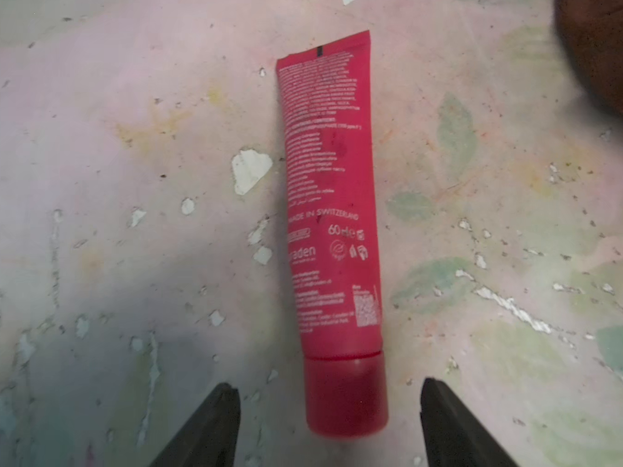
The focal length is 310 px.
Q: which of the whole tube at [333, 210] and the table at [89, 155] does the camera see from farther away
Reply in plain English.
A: When the whole tube at [333, 210] and the table at [89, 155] are compared by camera distance, the farther is the table.
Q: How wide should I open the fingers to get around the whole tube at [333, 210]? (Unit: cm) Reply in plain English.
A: The real width of the whole tube at [333, 210] is roughly 3.3 centimetres.
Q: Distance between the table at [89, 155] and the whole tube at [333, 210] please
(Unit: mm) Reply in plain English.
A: The direct distance between the table at [89, 155] and the whole tube at [333, 210] works out to 118 millimetres.
